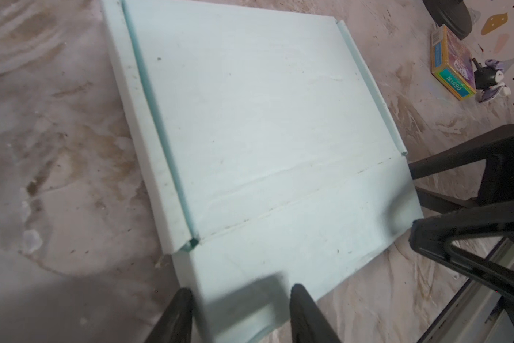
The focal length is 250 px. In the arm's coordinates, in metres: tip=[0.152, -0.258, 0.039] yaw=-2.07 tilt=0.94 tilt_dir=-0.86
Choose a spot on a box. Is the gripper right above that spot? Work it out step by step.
Box: pixel (451, 58)
Going straight down, the gripper lands at: (238, 305)
Error right in the picture ≈ 0.307 m
Error up in the picture ≈ 0.247 m
Picture right, in the arm's axes = (cos(yaw), sin(yaw)) = (cos(-2.07), sin(-2.07)) = (-0.479, -0.878)
Picture up, in the arm's axes = (-sin(yaw), cos(yaw)) = (0.878, -0.479)
Move = error right · picture right + error up · picture up = 0.307 · (-0.479, -0.878) + 0.247 · (0.878, -0.479) = (0.070, -0.388) m
Goal = tip + move = (0.152, -0.258) + (0.070, -0.388) = (0.222, -0.646) m
Length of the move = √(0.070² + (-0.388)²) = 0.394 m
Lined up (within 0.02 m)? 0.394 ≥ 0.02, so no
